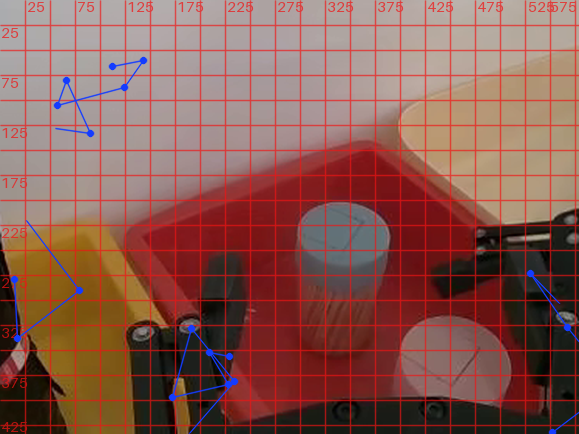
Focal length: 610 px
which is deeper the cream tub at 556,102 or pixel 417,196 The cream tub at 556,102
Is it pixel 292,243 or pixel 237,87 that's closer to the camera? Pixel 237,87
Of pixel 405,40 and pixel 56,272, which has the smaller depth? Pixel 56,272
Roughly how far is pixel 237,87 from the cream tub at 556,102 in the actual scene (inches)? 13.7 inches
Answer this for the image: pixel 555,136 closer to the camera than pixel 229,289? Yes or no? No
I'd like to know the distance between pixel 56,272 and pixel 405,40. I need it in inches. 10.4 inches
